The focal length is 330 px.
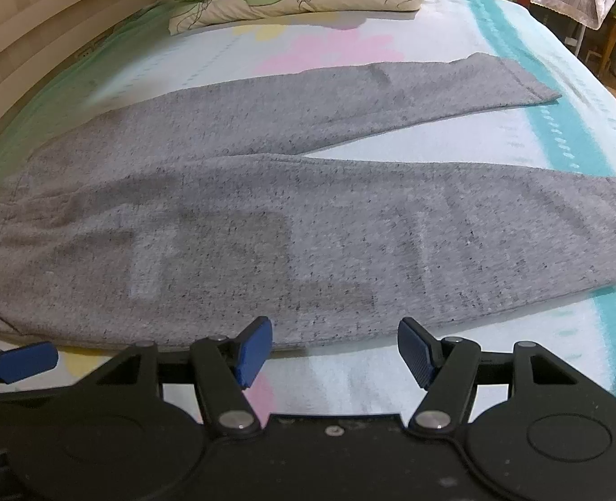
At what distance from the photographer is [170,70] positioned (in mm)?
528

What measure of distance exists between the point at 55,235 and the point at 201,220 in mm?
181

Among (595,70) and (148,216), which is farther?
(595,70)

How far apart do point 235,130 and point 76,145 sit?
249 mm

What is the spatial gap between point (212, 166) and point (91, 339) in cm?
18.7

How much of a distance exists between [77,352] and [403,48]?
0.61m

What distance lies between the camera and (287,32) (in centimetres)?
55.9

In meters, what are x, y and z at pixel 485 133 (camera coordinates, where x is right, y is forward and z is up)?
(0.203, 0.333, 0.136)

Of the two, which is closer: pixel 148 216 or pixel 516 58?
pixel 148 216

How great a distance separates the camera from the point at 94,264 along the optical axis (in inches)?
10.90

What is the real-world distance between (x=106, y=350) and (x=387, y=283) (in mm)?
234

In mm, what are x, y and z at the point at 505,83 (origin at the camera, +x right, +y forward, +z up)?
(291, 396, 251)

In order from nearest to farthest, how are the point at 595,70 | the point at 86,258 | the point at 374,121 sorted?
the point at 86,258
the point at 374,121
the point at 595,70

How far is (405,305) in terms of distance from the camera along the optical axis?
236 mm

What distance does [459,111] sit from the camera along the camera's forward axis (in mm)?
357

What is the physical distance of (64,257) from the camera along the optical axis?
27.7 cm

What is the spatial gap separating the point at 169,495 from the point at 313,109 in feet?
1.30

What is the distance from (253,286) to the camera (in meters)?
0.26

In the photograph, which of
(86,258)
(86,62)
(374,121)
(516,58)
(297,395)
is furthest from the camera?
(86,62)

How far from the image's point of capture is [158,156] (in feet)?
1.15

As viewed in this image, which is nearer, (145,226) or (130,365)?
(130,365)

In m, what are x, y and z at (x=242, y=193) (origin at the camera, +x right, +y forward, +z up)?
(-0.060, 0.302, 0.052)

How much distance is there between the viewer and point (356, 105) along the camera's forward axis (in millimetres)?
373
